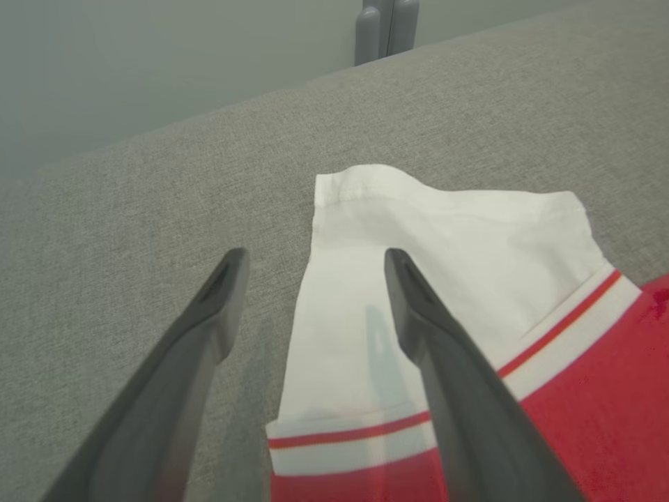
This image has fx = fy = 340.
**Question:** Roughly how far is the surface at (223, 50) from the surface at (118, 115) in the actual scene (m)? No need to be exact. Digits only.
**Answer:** 0.18

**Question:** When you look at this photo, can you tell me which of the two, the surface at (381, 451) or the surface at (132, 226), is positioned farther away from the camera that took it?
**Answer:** surface at (132, 226)

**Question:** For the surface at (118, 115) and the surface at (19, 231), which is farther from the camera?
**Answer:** surface at (118, 115)

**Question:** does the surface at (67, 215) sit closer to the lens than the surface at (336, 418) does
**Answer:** No

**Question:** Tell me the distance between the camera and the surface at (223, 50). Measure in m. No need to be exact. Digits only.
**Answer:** 0.46

